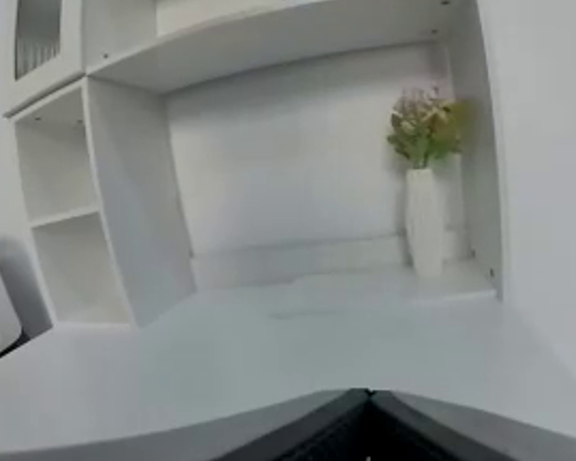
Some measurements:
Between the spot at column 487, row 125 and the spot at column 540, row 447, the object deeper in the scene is the spot at column 487, row 125.
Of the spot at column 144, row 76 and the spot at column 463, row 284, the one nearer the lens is the spot at column 463, row 284.
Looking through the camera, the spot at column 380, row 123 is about 67 centimetres away.
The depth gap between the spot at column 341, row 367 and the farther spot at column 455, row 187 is 24 centimetres.
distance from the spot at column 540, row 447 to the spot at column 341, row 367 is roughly 37 centimetres
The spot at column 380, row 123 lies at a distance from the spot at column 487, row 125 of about 28 centimetres.
